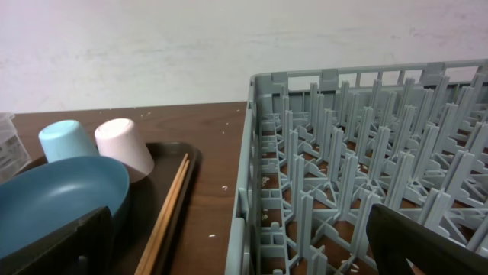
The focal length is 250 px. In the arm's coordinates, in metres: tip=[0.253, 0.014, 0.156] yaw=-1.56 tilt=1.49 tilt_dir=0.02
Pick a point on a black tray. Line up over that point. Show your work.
Black tray: at (148, 191)
Where the gripper would land: below the picture
Gap right in the picture ≈ -0.156 m
Gap up in the picture ≈ 0.207 m
Picture right, in the arm's axes = (cos(yaw), sin(yaw)) = (cos(-1.56), sin(-1.56)) = (0.011, -1.000)
Picture up, in the arm's axes = (-sin(yaw), cos(yaw)) = (1.000, 0.011)
Move = gap right × picture right + gap up × picture up = -0.156 × (0.011, -1.000) + 0.207 × (1.000, 0.011) = (0.205, 0.158) m
Target = tip + move = (0.253, 0.014) + (0.205, 0.158) = (0.458, 0.172) m
Distance to move = √(0.205² + 0.158²) = 0.259 m
Lined up before the move (within 0.02 m)? 0.259 ≥ 0.02, so no
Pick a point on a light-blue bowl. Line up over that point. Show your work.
Light-blue bowl: at (73, 186)
Where the gripper would land: below the picture
Gap right in the picture ≈ -0.265 m
Gap up in the picture ≈ 0.211 m
Picture right, in the arm's axes = (cos(yaw), sin(yaw)) = (cos(-1.56), sin(-1.56)) = (0.011, -1.000)
Picture up, in the arm's axes = (-sin(yaw), cos(yaw)) = (1.000, 0.011)
Move = gap right × picture right + gap up × picture up = -0.265 × (0.011, -1.000) + 0.211 × (1.000, 0.011) = (0.208, 0.267) m
Target = tip + move = (0.253, 0.014) + (0.208, 0.267) = (0.461, 0.281) m
Distance to move = √(0.208² + 0.267²) = 0.338 m
Lined up before the move (within 0.02 m)? 0.338 ≥ 0.02, so no
